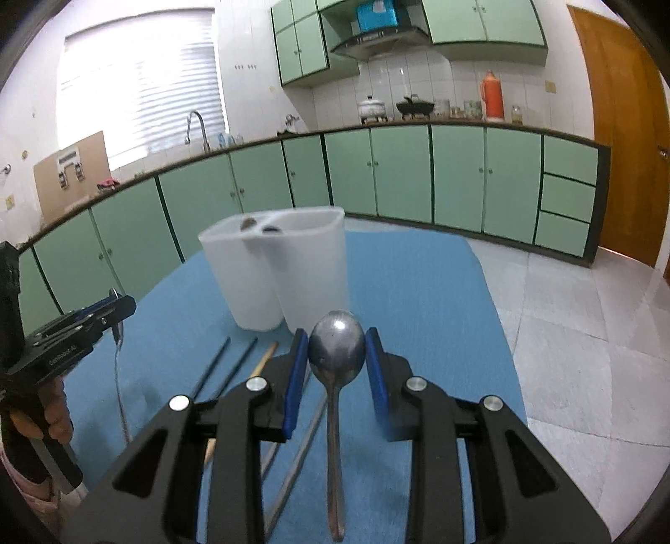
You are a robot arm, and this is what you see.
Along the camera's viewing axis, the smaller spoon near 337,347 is 10.6 cm out.
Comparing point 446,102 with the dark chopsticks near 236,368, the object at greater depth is point 446,102.
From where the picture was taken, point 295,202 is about 191.5 cm away.
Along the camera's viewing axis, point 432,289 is 31.6 cm out.
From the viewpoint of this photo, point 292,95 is 214.7 cm away.
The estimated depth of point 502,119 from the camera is 108.5 cm.
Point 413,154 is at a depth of 153.7 cm.
